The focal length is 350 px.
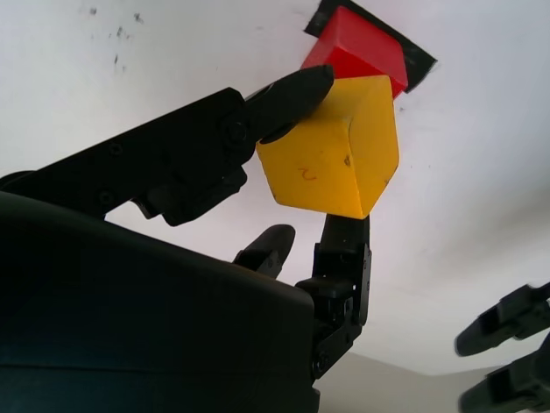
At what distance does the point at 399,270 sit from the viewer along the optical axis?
45.4 cm

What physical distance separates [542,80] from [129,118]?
1.032 ft

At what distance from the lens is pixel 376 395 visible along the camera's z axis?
0.879 metres

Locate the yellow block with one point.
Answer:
[334,154]

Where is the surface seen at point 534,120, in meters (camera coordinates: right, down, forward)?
(0.190, -0.063, 0.244)

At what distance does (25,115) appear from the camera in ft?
1.036

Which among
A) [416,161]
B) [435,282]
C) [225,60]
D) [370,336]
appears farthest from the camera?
[370,336]

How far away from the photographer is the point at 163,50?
0.246 meters

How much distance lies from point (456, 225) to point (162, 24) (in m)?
0.330

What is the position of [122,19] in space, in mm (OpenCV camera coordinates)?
(-102, -125, 232)

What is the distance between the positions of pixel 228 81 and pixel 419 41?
0.135 m

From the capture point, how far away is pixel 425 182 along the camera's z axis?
12.40 inches

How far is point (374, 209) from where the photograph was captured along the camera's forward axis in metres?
0.358

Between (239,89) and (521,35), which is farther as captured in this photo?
(239,89)

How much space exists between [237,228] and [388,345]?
49.2 centimetres

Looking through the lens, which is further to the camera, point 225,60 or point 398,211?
point 398,211

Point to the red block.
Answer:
(356, 48)

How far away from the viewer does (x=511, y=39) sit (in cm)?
20.4

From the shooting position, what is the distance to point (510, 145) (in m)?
0.265
